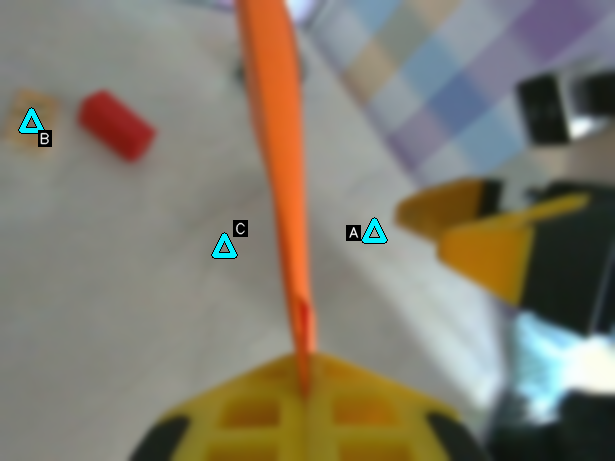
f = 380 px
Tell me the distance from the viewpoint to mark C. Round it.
~37 centimeters
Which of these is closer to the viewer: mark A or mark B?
mark B
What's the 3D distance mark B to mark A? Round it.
~41 centimeters
